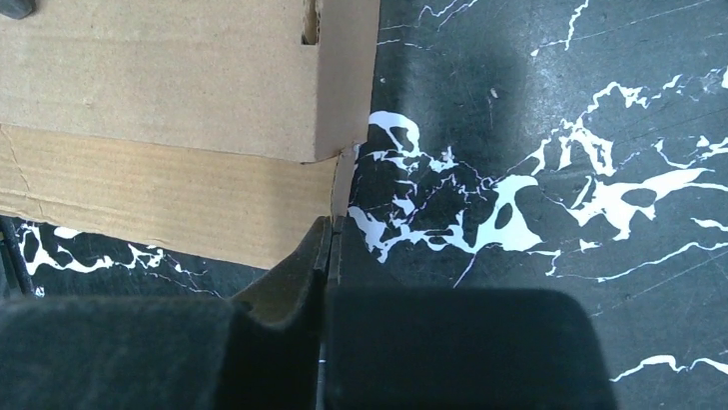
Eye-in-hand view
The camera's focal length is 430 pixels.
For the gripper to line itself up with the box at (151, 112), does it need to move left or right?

left

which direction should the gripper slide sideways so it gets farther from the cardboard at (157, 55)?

right

